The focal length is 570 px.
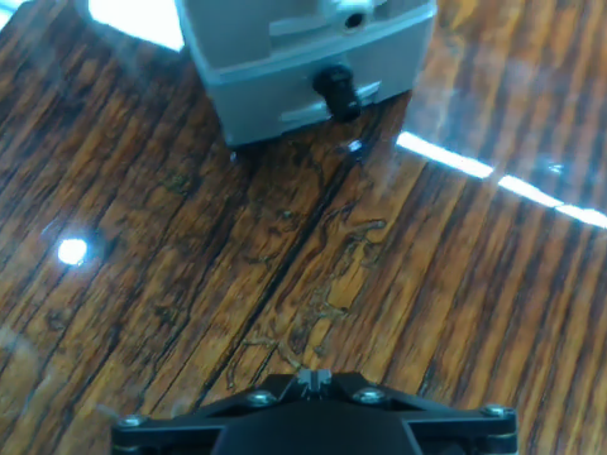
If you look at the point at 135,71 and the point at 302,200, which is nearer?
the point at 302,200

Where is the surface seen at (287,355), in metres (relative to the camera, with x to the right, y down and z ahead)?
(-0.011, 0.091, 0.405)

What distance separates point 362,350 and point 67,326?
0.210 m

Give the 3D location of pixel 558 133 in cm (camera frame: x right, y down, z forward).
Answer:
(20.8, -7.7, 45.9)

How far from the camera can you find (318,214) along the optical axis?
1.442ft

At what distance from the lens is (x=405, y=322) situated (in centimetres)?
41.0

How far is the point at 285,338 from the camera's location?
409mm

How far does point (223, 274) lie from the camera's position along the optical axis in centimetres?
42.5

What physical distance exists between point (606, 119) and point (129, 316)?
0.406 metres

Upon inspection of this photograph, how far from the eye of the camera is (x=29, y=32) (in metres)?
0.499

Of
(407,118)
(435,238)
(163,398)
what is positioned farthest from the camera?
(407,118)

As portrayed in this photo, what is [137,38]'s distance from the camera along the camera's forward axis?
49.5 centimetres

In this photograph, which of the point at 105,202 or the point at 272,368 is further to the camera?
the point at 105,202

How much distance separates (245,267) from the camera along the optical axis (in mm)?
426

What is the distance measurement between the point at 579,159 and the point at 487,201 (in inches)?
3.37

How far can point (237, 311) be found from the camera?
416mm

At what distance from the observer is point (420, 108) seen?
1.539 feet

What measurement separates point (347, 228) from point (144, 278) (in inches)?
6.08

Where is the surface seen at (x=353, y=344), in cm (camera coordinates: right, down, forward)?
(3.6, 8.3, 40.6)

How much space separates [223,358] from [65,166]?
0.650 feet

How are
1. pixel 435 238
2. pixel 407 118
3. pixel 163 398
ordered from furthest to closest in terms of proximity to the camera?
pixel 407 118 → pixel 435 238 → pixel 163 398

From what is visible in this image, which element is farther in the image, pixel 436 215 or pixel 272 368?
pixel 436 215
